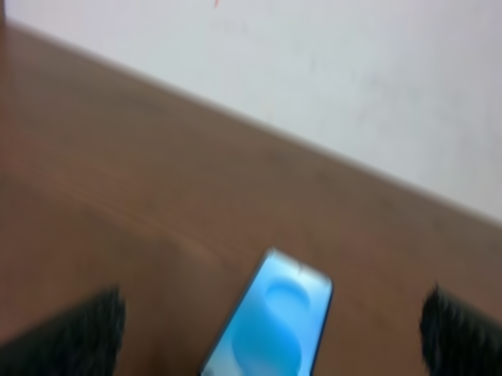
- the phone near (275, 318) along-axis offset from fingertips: 14 centimeters
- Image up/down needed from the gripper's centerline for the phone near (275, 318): down
